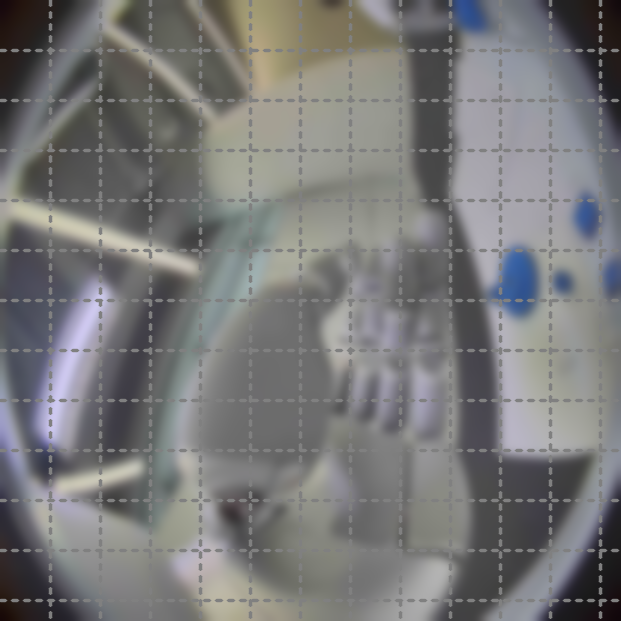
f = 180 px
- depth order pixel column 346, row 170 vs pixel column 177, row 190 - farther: pixel column 177, row 190
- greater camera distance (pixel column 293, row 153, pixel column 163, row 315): pixel column 163, row 315
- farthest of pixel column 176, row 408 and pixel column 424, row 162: pixel column 176, row 408
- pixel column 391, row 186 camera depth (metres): 1.255
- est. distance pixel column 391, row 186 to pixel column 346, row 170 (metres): 0.481
